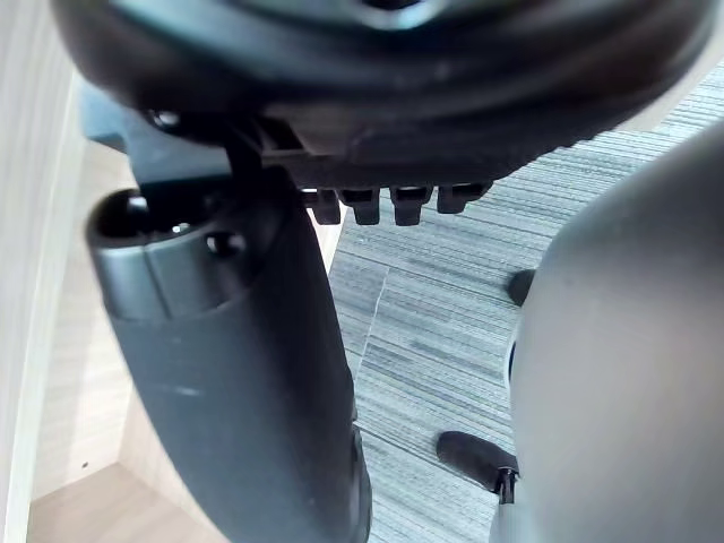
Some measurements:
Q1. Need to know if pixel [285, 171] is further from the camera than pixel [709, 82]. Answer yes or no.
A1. No.

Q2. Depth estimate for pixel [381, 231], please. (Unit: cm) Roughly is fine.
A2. Relative to the camera, pixel [381, 231] sits at a depth of 63 centimeters.

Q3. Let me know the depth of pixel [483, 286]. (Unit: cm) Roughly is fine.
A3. From the look of it, pixel [483, 286] is 57 centimeters from the camera.

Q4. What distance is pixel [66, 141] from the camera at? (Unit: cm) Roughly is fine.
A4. From the look of it, pixel [66, 141] is 26 centimeters from the camera.

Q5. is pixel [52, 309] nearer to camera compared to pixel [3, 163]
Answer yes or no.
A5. No.

